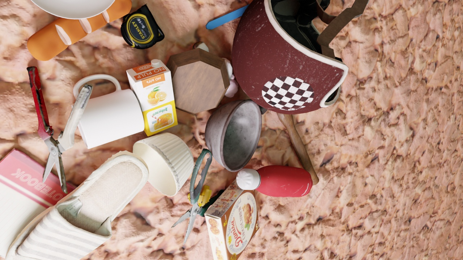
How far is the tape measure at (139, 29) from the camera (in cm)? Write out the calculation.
Edges: (130, 13), (150, 47)
Actual size across the line of sight: about 6.5 cm
Size in pixels = sqrt((150 - 130)^2 + (47 - 13)^2) = 39 px
Focal length: about 330 px
Depth = focal length * actual size / size in pixels = 330 * 6.5 / 39 = 55.0 cm
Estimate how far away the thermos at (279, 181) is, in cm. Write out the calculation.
Edges: (236, 181), (312, 181)
Actual size across the line of sight: about 17.4 cm
Size in pixels = 312 - 236 = 76 px
Depth = focal length * actual size / size in pixels = 330 * 17.4 / 76 = 75.6 cm
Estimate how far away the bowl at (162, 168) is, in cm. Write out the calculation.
Edges: (146, 138), (176, 194)
Actual size across the line of sight: about 11.5 cm
Size in pixels = sqrt((176 - 146)^2 + (194 - 138)^2) = 64 px
Depth = focal length * actual size / size in pixels = 330 * 11.5 / 64 = 59.3 cm
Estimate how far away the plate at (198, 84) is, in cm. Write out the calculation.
Edges: (191, 49), (205, 111)
Actual size across the line of sight: about 11.4 cm
Size in pixels = sqrt((205 - 191)^2 + (111 - 49)^2) = 64 px
Depth = focal length * actual size / size in pixels = 330 * 11.4 / 64 = 58.8 cm
